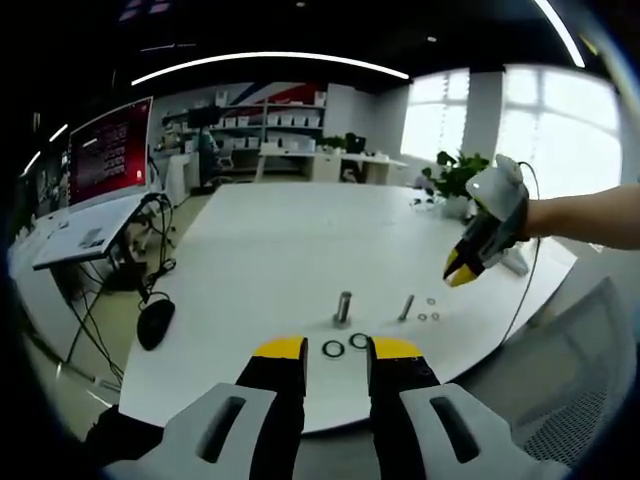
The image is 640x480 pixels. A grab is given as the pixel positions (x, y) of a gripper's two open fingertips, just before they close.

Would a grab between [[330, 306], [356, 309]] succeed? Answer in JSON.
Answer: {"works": true}

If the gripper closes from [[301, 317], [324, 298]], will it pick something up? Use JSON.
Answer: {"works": false, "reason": "misses"}

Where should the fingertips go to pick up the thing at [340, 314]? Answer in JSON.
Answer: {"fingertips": [[333, 316], [352, 298]]}

